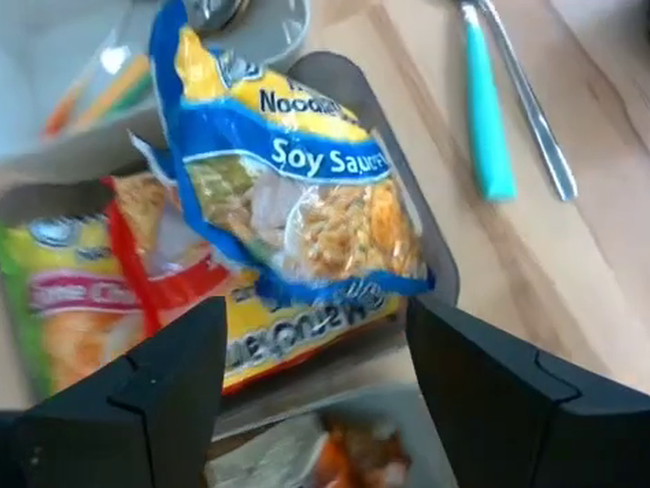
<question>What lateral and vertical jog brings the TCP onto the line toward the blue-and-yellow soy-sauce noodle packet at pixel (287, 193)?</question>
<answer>0.4 inches left / 0.7 inches up.</answer>
